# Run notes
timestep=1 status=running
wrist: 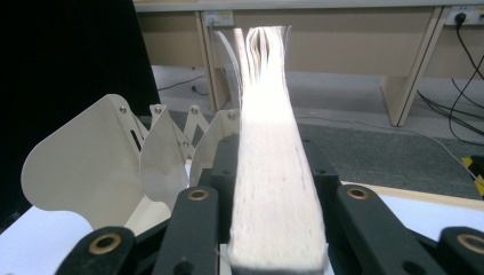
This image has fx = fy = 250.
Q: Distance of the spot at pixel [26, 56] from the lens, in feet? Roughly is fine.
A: 3 ft
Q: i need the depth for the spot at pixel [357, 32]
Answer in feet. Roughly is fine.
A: 4 ft
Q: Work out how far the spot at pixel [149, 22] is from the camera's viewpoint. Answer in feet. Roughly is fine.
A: 5 ft
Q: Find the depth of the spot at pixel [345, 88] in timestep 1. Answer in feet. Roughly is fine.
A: 6 ft
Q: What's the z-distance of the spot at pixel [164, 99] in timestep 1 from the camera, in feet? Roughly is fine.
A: 7 ft
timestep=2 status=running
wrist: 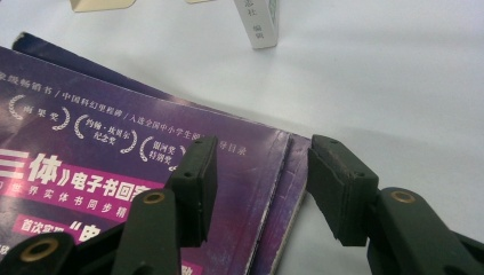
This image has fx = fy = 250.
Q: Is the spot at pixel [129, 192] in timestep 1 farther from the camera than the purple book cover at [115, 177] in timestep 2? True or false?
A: true
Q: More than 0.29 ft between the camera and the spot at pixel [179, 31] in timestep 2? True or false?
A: true
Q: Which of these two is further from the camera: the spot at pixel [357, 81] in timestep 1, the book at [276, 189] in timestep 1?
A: the spot at pixel [357, 81] in timestep 1
